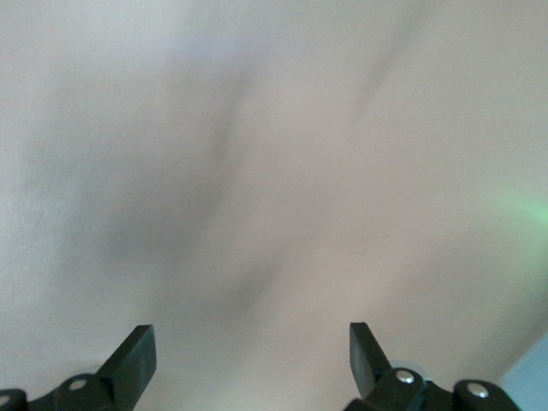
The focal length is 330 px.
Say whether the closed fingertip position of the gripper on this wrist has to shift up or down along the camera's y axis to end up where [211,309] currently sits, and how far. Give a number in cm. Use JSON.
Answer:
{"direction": "down", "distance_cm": 3.3}

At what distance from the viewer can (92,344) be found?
0.28 m

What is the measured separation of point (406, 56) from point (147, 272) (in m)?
0.26

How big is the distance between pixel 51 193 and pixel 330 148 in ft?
0.66

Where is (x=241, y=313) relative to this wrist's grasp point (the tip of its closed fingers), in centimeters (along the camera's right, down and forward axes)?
(-2.2, 4.1, 14.9)

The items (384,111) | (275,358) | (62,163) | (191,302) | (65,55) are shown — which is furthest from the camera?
(275,358)

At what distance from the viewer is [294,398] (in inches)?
15.83

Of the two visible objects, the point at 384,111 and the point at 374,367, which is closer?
the point at 374,367

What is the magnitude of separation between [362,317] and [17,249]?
0.33 meters

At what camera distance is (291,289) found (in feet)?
1.05

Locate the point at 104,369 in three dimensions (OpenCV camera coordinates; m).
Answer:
(-0.059, 0.056, 0.114)

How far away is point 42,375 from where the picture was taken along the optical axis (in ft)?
0.90

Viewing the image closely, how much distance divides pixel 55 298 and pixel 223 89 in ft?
0.66

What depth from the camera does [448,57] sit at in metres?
0.26

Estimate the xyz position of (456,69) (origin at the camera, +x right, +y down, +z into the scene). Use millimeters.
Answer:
(147, -112, 268)

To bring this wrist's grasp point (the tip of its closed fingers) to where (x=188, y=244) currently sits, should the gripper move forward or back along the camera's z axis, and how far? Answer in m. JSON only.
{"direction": "forward", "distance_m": 0.099}

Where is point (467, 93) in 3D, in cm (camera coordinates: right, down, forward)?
(16.5, -9.7, 28.2)

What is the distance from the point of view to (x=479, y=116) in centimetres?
29.7

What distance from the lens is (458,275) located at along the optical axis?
0.39 m

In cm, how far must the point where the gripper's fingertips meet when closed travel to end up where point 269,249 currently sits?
12.8

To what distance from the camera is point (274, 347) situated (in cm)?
34.9

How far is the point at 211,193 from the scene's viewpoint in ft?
0.82

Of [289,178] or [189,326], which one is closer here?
[289,178]

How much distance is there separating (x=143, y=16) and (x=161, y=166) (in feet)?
0.30

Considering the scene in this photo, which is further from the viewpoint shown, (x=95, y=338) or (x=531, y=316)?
(x=531, y=316)

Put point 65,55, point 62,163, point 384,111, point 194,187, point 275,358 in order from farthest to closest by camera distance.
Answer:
point 275,358 → point 384,111 → point 194,187 → point 62,163 → point 65,55

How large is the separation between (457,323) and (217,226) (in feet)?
1.21
